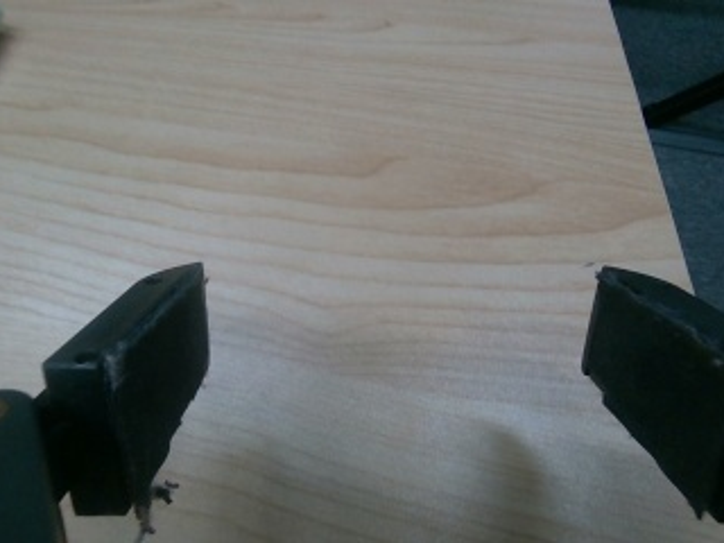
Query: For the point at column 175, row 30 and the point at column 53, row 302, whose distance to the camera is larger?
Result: point at column 175, row 30
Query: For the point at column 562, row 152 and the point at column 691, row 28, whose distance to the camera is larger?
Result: point at column 691, row 28
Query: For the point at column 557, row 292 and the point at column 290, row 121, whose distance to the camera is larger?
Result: point at column 290, row 121
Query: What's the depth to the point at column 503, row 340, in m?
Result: 0.134
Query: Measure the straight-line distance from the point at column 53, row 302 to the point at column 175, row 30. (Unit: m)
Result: 0.151
